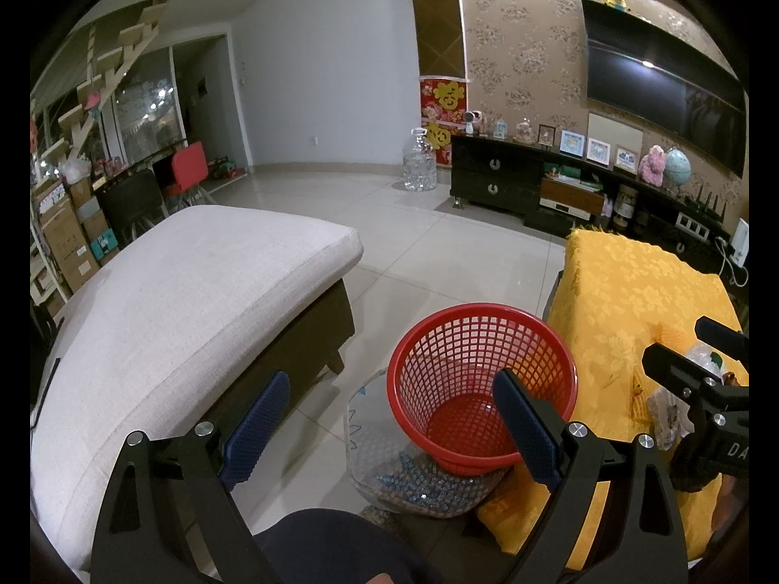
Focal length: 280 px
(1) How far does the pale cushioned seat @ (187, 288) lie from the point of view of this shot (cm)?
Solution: 38.7
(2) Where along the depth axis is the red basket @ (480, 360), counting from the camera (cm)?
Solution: 39.0
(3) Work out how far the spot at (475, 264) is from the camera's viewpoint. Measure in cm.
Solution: 111.0
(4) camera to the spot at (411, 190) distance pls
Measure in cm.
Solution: 179.2
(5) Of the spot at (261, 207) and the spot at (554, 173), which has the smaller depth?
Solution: spot at (554, 173)
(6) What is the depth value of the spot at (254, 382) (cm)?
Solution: 42.1
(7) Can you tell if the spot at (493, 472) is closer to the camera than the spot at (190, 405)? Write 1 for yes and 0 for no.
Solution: 0
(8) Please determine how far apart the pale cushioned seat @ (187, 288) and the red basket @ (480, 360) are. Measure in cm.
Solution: 49.4
